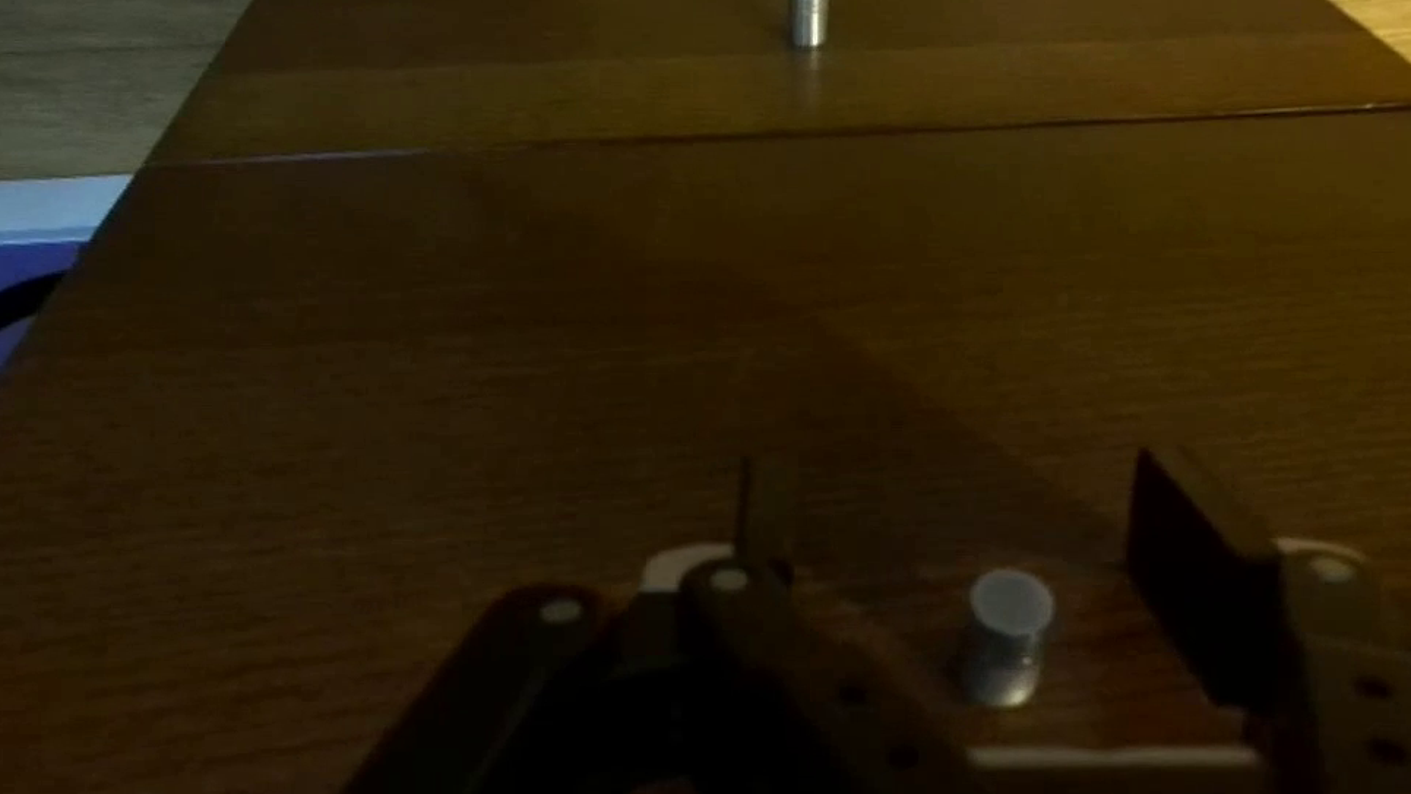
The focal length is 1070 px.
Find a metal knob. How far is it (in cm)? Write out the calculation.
Position in the image: (1014, 603)
Edge pixels: (993, 705), (1017, 571)
Size in pixels = sqrt((1017 - 993)**2 + (705 - 571)**2) = 136 px
Physical size ~ 1.9 cm
Distance = focal length * physical size / size in pixels = 1070 * 1.9 / 136 = 14.9 cm
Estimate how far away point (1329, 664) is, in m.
0.099
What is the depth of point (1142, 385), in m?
0.205
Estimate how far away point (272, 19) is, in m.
0.336
